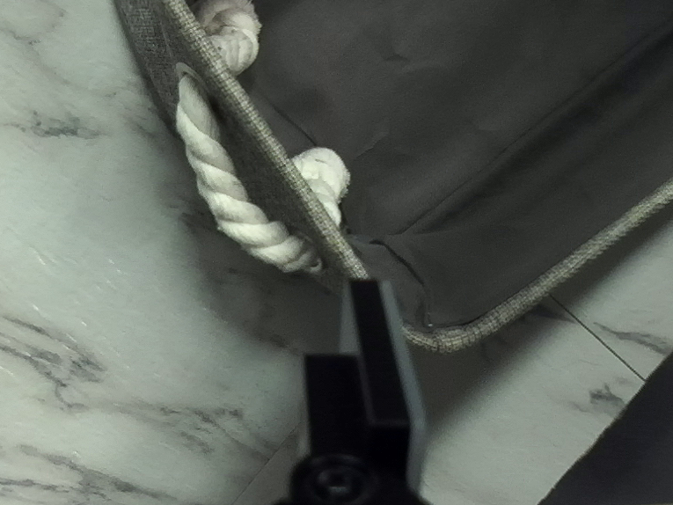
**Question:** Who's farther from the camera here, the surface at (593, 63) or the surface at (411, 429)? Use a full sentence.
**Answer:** Out of the surface at (593, 63) and the surface at (411, 429), the one further from the camera is the surface at (593, 63).

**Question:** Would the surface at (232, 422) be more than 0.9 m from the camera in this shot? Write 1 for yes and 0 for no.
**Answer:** 0

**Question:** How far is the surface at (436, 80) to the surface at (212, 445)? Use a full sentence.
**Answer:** The distance from the surface at (436, 80) to the surface at (212, 445) is 0.215 m.

